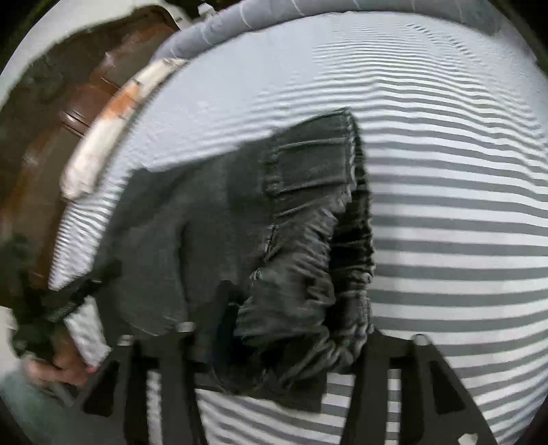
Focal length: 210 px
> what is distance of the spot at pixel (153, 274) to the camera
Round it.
16 cm
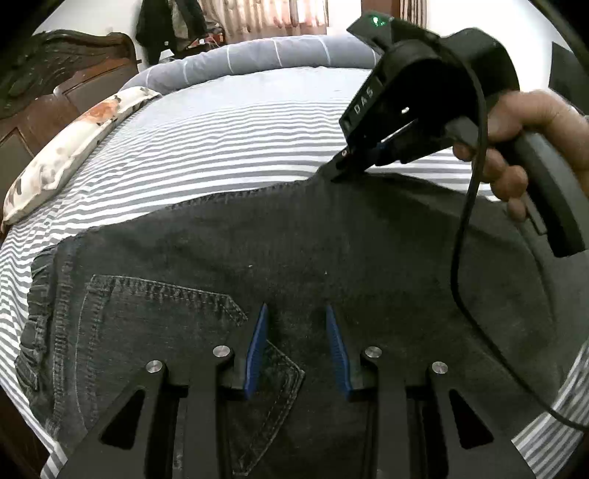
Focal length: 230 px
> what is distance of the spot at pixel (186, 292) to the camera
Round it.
12 cm
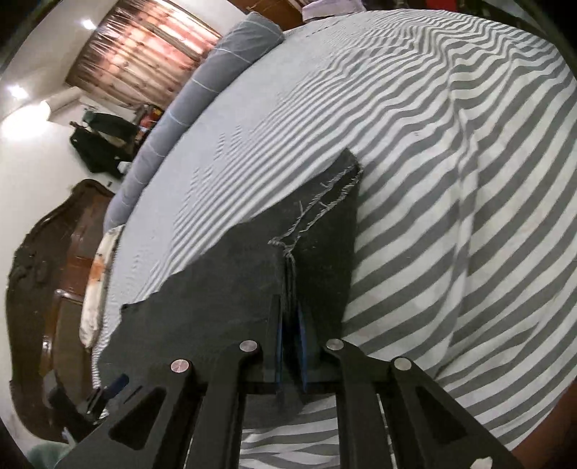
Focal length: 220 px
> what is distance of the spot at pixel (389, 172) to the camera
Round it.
13 cm
